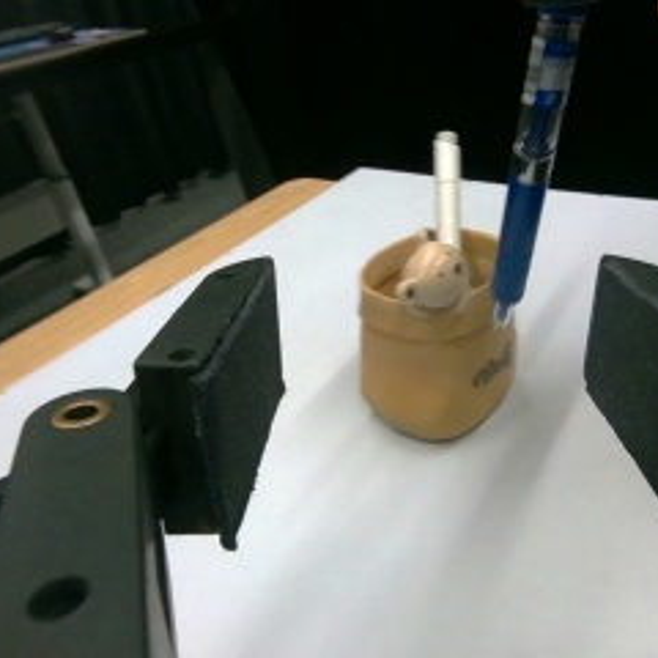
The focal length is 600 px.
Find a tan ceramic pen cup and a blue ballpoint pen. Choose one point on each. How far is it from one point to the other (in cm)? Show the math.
Tan ceramic pen cup: at (437, 355), depth ≈ 26.5 cm
Blue ballpoint pen: at (563, 58), depth ≈ 15.2 cm
Offset across the image ≈ 8.5 cm
Depth offset = 26.5 - 15.2 = 11.3 cm
Distance = sqrt(offset across the image^2 + depth offset^2) = sqrt(8.5^2 + 11.3^2) = 14.1 cm
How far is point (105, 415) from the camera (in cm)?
7.2
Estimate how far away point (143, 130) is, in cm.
237.8
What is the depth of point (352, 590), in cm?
23.4
